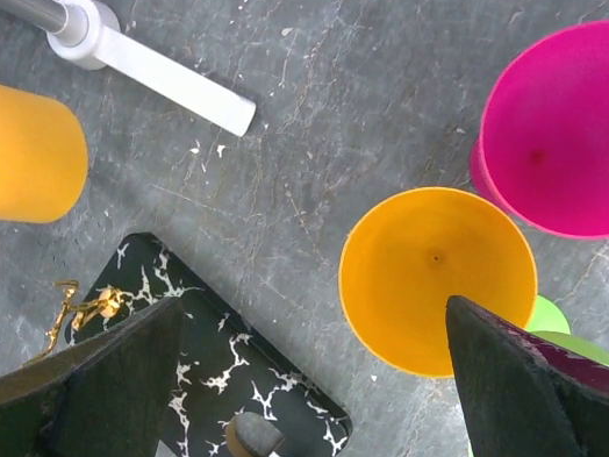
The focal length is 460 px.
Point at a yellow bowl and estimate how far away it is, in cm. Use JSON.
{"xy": [430, 244], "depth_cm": 27.4}
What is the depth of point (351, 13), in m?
0.352
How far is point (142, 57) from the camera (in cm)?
38.1
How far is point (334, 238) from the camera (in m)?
0.372
